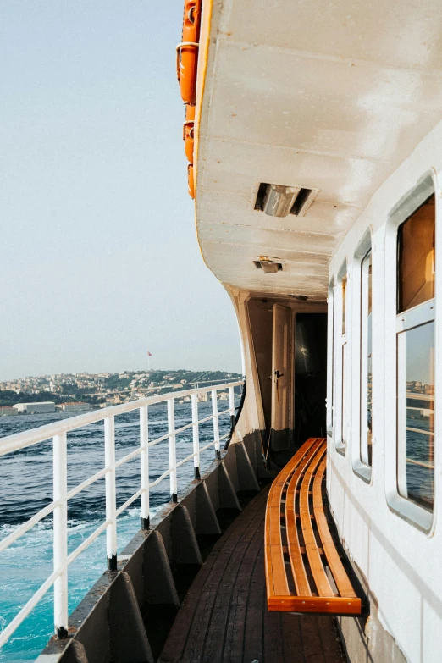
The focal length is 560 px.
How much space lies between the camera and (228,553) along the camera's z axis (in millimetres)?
4328

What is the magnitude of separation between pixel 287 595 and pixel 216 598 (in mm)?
1233

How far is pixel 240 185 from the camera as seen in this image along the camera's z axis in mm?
2857

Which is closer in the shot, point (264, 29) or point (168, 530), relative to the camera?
point (264, 29)

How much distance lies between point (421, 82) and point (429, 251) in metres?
0.68

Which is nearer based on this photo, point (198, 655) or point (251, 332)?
point (198, 655)

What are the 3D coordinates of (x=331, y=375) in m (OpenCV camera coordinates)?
(0.91, 0.36, 4.60)

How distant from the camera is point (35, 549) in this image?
8633 millimetres

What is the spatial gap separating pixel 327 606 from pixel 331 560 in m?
0.59

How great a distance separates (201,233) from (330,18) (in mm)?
2477

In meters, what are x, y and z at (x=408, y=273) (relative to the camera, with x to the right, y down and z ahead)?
(0.78, -0.24, 2.33)

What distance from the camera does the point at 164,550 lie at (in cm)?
338

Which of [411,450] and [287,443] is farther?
[287,443]

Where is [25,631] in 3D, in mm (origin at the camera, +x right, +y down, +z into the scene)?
(-1750, 2688, 5023)

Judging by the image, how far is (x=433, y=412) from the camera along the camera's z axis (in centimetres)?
197

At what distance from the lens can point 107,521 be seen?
2.72 meters

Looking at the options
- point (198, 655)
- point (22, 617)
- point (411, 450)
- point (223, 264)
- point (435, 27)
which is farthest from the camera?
point (223, 264)

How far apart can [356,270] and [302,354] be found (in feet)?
18.8

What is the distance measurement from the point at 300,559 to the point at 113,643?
3.30ft

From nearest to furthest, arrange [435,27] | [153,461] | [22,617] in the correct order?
[435,27] → [22,617] → [153,461]

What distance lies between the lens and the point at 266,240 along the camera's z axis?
3.98 m

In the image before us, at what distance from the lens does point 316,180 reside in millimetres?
2719

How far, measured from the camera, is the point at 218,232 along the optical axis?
3826 mm
